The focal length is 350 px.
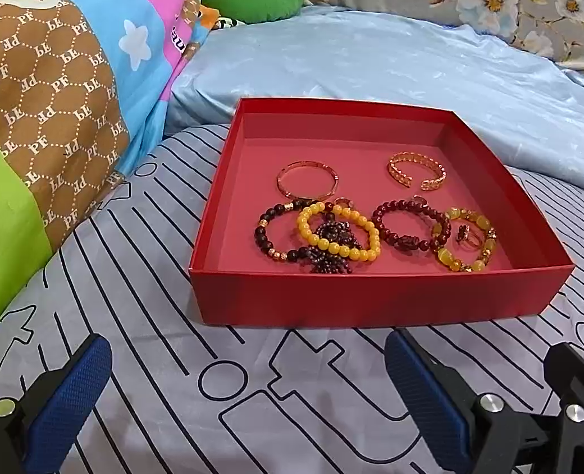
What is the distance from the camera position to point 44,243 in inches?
8.85

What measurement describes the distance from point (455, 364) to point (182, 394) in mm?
156

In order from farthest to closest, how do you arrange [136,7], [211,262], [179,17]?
1. [179,17]
2. [136,7]
3. [211,262]

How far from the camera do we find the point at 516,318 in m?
0.20

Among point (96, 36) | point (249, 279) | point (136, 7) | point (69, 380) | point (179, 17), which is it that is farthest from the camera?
point (179, 17)

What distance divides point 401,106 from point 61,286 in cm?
36.2

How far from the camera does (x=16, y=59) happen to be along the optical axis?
18.7 cm

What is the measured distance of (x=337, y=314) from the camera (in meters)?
0.19

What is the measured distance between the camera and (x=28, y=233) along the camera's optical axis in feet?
0.67

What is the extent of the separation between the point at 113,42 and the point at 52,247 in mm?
218

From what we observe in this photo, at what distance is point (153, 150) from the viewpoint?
0.36m

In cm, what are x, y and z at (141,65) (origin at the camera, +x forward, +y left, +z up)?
(33.7, 16.9, 20.1)

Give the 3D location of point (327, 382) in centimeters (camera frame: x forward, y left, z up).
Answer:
(17.4, -2.1, -7.8)

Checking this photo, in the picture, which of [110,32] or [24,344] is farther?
[110,32]

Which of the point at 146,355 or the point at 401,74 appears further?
the point at 401,74

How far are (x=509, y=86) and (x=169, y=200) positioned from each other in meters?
0.64

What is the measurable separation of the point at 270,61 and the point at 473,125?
30.6 cm

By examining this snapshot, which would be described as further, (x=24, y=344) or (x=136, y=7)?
(x=136, y=7)

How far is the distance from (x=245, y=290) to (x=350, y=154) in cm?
22.5

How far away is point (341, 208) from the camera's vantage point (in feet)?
0.87

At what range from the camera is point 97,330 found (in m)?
0.18

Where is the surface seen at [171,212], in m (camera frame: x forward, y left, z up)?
(0.272, 0.099, 0.021)

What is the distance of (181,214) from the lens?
271 millimetres
